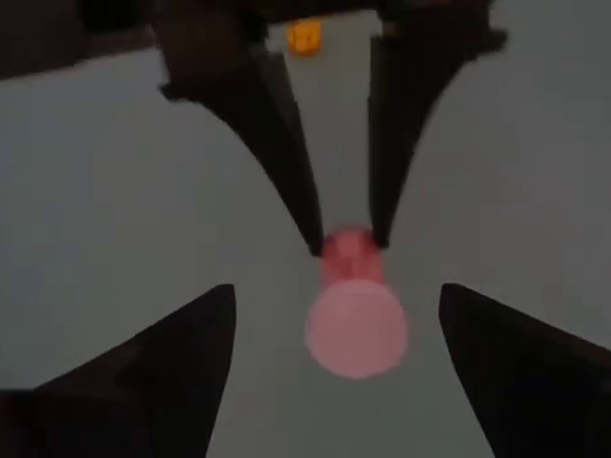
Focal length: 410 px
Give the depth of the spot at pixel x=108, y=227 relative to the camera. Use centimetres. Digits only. 22.7
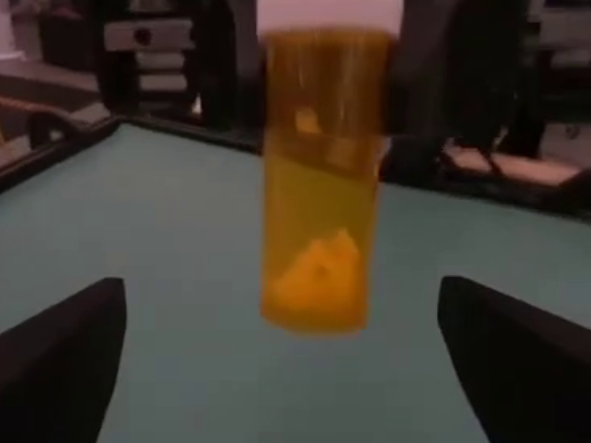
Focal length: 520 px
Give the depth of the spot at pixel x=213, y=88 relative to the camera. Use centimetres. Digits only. 17.0
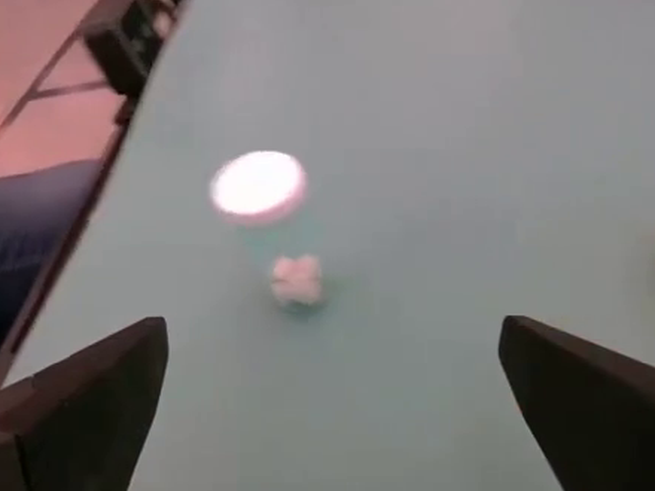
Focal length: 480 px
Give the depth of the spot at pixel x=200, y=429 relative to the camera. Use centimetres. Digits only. 16.3
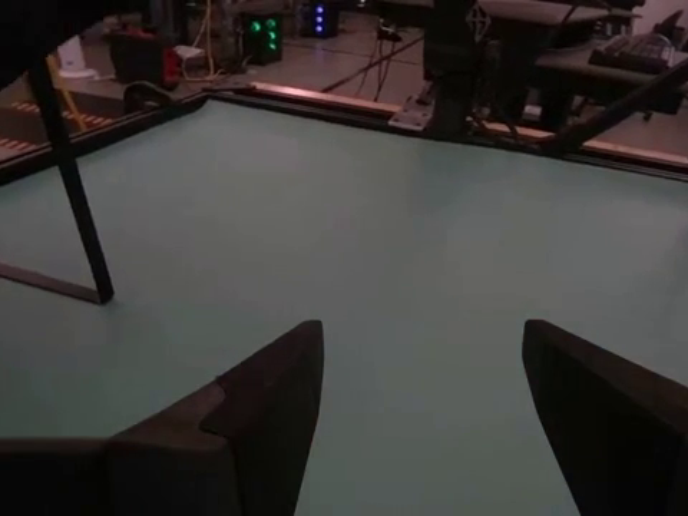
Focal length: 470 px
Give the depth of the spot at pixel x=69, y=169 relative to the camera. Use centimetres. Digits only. 27.0
